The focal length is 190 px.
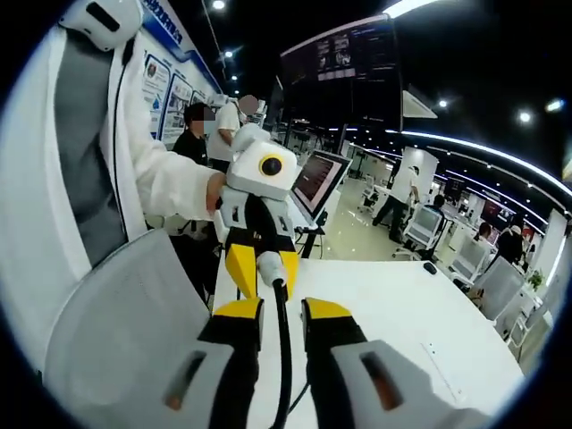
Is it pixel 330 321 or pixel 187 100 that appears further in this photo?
pixel 187 100

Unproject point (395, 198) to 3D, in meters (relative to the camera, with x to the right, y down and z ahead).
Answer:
(2.193, -0.327, 3.291)

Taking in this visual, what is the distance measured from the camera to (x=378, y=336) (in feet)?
1.284

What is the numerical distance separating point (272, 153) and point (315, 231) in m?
0.444

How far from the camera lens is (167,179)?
290 mm

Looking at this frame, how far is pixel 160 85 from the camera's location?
5.079ft

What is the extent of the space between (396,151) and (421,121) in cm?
219.5

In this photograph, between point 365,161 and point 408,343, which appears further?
point 365,161

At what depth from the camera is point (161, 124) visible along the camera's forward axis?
196.3 cm

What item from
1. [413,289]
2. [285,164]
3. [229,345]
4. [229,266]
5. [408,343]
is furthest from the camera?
[413,289]

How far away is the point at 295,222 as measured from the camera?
613 mm

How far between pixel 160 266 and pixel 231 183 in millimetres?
193

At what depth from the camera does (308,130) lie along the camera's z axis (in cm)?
478.5

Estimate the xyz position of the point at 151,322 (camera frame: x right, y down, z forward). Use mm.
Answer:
(-200, 160, 194)

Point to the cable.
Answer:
(282, 343)

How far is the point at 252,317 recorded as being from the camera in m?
0.081

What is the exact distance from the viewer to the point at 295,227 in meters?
0.583

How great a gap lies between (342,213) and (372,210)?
909mm
